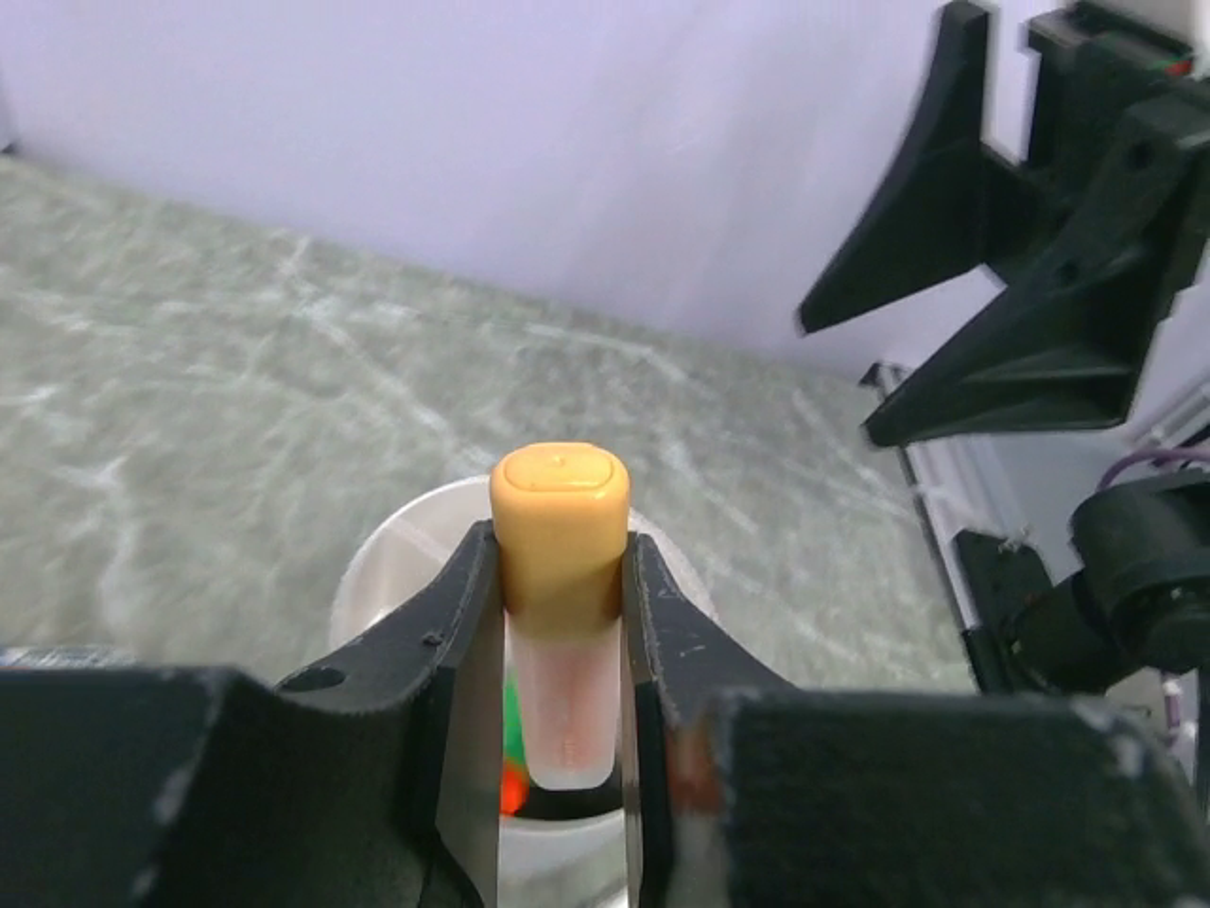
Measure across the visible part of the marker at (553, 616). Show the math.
Physical span ≈ 1.4 cm
Edge pixels: (509, 616), (619, 616)
Span in the image = 619 - 509 = 110 px
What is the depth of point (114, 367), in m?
0.42
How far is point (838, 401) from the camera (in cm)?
61.4
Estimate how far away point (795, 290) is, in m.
0.61
